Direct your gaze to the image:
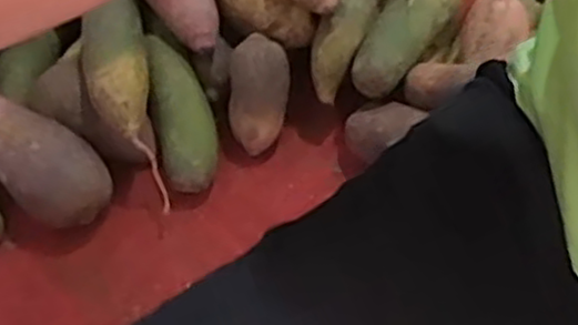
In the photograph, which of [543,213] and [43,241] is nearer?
[543,213]

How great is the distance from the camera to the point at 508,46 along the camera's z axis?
2.489 ft

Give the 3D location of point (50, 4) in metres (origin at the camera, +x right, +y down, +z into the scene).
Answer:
(-0.098, -0.065, 0.327)

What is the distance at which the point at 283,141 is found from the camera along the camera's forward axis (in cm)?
81.8

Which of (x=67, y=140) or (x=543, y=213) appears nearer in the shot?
(x=543, y=213)

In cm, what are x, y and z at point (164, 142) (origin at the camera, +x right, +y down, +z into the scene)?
(-12.1, -2.0, 77.6)

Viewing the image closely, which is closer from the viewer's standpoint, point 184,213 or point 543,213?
point 543,213

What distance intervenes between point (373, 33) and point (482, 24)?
0.346 feet

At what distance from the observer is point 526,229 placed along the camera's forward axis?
13.28 inches

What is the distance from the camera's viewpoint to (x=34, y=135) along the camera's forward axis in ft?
2.35

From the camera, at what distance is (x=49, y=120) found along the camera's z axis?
2.395 feet

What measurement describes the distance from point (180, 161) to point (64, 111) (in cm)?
11.7

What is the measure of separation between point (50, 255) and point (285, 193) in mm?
236

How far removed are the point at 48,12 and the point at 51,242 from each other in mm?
464

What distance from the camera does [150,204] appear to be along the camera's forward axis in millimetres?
784

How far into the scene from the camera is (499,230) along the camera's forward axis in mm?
333

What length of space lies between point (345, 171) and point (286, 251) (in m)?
0.51

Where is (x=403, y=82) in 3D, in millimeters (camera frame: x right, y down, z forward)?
(111, -78, 766)

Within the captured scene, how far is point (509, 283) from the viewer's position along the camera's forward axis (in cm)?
32.3

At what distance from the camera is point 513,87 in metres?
0.41

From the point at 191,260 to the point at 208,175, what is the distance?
84 millimetres
